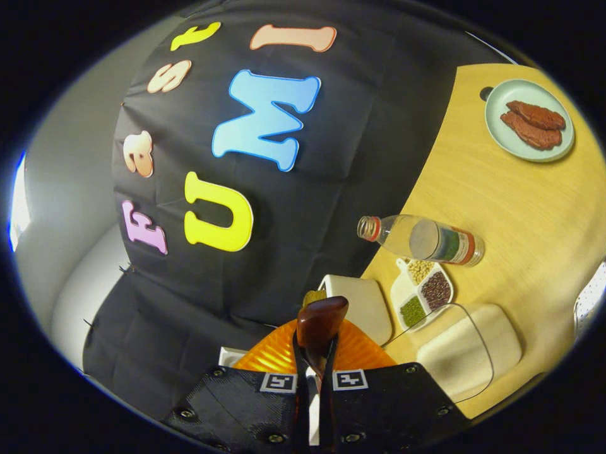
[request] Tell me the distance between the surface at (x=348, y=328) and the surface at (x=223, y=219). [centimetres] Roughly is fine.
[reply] Close to 75 centimetres.
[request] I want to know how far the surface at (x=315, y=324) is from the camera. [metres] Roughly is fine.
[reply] The camera is 0.09 metres from the surface at (x=315, y=324).
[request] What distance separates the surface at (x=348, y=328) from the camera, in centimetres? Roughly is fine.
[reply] Close to 11 centimetres.
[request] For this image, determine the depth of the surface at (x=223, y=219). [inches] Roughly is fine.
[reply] 30 inches.
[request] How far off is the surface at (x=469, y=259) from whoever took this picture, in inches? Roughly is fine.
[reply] Roughly 9 inches.
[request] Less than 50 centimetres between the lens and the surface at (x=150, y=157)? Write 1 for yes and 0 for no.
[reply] 0
